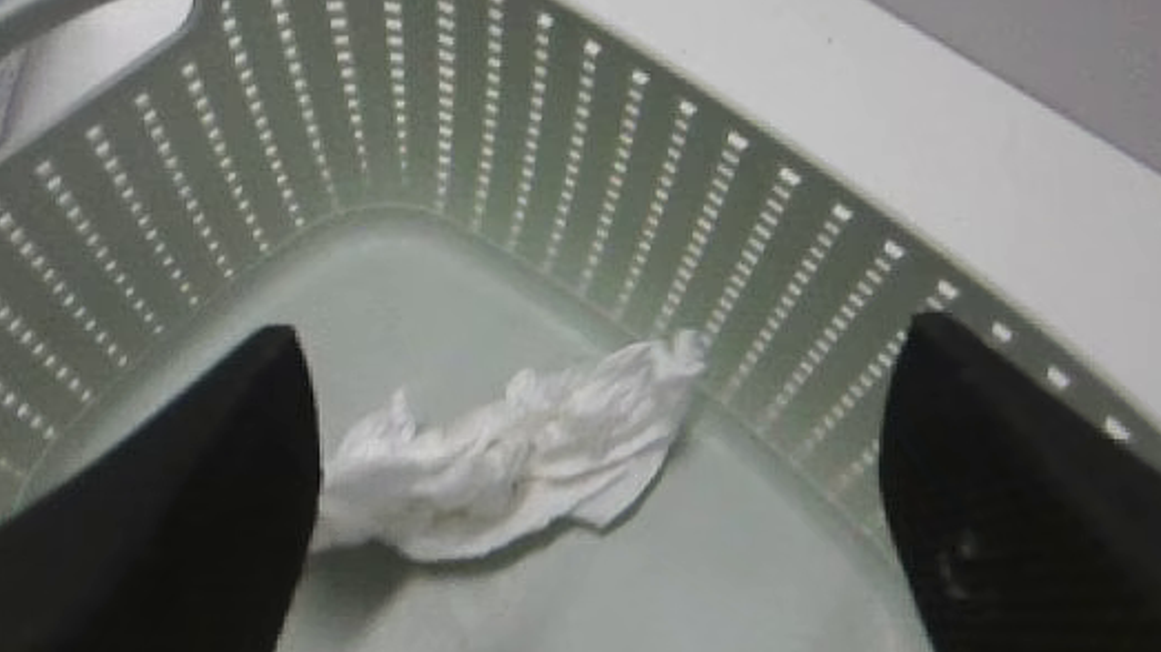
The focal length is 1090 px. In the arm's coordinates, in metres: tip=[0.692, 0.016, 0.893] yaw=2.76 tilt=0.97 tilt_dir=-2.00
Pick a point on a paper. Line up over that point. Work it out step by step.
Paper: at (573, 442)
Going straight down, the gripper lands at: (560, 615)
Offset right in the picture ≈ 0.003 m
Offset up in the picture ≈ 0.031 m
Picture right, in the arm's axes = (cos(yaw), sin(yaw)) = (cos(2.76), sin(2.76)) = (-0.928, 0.372)
Picture up, in the arm's axes = (-sin(yaw), cos(yaw)) = (-0.372, -0.928)
Move = offset right · picture right + offset up · picture up = 0.003 · (-0.928, 0.372) + 0.031 · (-0.372, -0.928) = (-0.014, -0.028) m
Goal = tip + move = (0.692, 0.016) + (-0.014, -0.028) = (0.678, -0.012) m
Distance to move = √((-0.014)² + (-0.028)²) = 0.031 m
Already lined up (within 0.02 m)? 0.031 ≥ 0.02, so no
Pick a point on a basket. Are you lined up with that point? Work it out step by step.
Basket: at (380, 149)
Going straight down, the gripper lands at: (560, 615)
Offset right in the picture ≈ -0.044 m
Offset up in the picture ≈ 0.098 m
Picture right, in the arm's axes = (cos(yaw), sin(yaw)) = (cos(2.76), sin(2.76)) = (-0.928, 0.372)
Picture up, in the arm's axes = (-sin(yaw), cos(yaw)) = (-0.372, -0.928)
Move = offset right · picture right + offset up · picture up = -0.044 · (-0.928, 0.372) + 0.098 · (-0.372, -0.928) = (0.004, -0.107) m
Goal = tip + move = (0.692, 0.016) + (0.004, -0.107) = (0.696, -0.091) m
Distance to move = √(0.004² + (-0.107)²) = 0.107 m
Lined up (within 0.02 m)? 0.107 ≥ 0.02, so no
